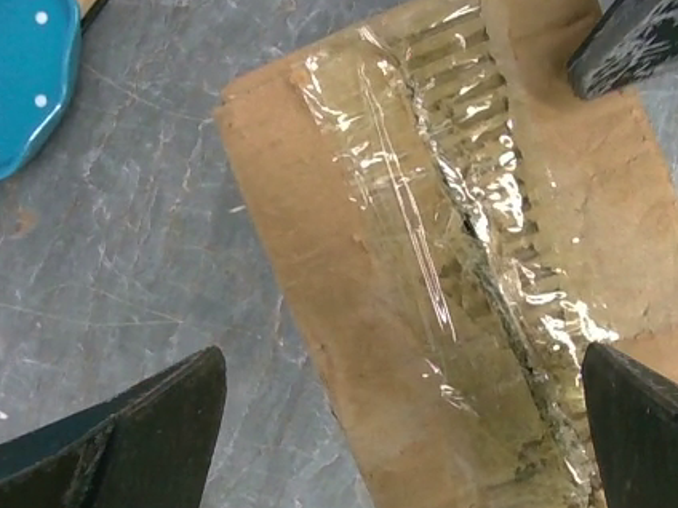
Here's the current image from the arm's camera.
The surface at (381, 368) — depth in mm? Leave out the unit.
161
What's the straight distance from the surface at (295, 147) over to the box at pixel (352, 293) in mm? Leave out the unit.
40
Which lies at the greater depth: the surface at (181, 497) or the surface at (570, 444)?
surface at (570, 444)
